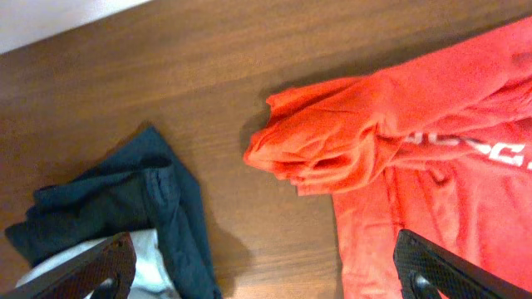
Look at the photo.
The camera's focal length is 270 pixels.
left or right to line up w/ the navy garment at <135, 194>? It's left for the navy garment at <135, 194>.
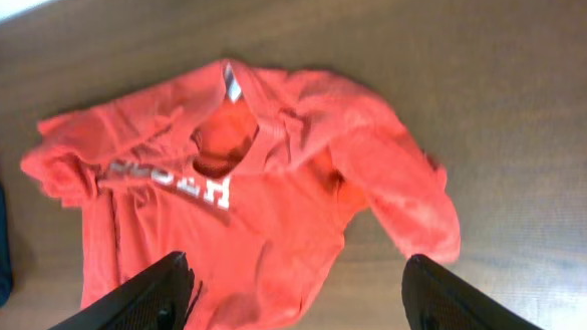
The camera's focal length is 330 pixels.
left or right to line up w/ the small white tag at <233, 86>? It's left for the small white tag at <233, 86>.
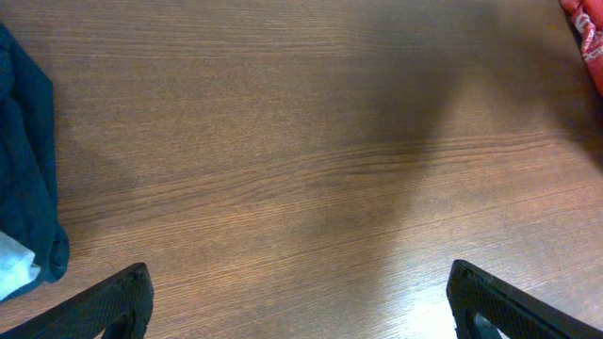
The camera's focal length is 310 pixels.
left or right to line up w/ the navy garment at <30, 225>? It's left for the navy garment at <30, 225>.
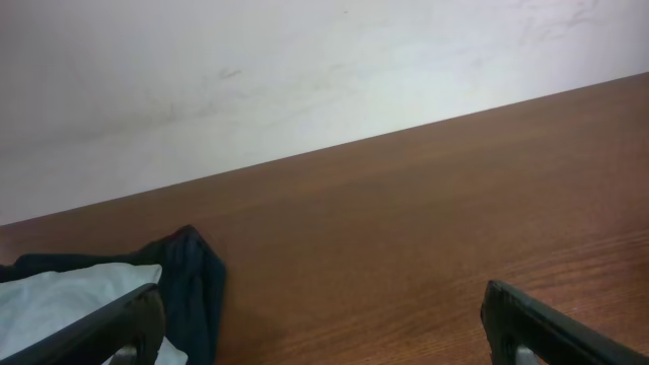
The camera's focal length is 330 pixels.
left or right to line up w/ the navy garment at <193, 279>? It's left for the navy garment at <193, 279>.
